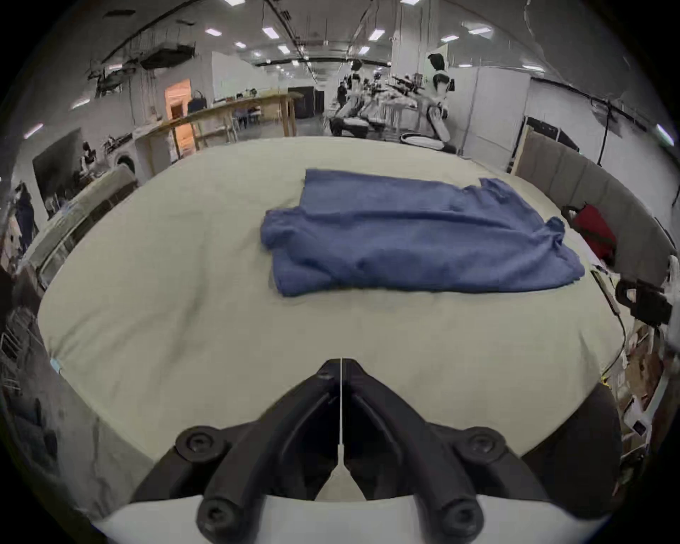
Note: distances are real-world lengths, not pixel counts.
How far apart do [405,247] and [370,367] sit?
14.5cm

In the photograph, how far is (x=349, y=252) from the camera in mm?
225

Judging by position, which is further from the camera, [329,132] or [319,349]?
[329,132]

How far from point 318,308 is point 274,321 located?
4.1 cm

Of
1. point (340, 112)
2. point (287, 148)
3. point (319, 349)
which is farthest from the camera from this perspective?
point (340, 112)

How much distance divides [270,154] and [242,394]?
701mm

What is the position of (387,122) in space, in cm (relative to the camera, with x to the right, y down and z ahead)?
(104.4, -333.0, 356.8)

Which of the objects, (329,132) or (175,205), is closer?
(175,205)

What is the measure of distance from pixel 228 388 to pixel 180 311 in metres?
0.101

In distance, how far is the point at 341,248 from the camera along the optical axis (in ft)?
0.753

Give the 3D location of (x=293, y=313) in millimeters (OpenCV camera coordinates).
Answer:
(-42, 36, 175)

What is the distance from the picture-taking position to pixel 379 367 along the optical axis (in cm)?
14.5

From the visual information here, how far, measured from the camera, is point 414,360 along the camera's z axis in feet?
0.489

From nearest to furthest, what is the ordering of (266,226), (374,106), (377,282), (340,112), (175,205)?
(377,282) → (266,226) → (175,205) → (340,112) → (374,106)

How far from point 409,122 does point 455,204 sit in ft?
16.954

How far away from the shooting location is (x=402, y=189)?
0.360m

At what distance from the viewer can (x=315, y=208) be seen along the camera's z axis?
29.9 centimetres

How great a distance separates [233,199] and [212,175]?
25.8 centimetres

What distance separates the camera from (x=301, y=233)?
9.48 inches

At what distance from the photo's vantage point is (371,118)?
362.1cm

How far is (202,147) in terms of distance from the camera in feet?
7.327

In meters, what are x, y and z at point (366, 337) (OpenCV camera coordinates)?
(0.022, 0.054, 0.163)
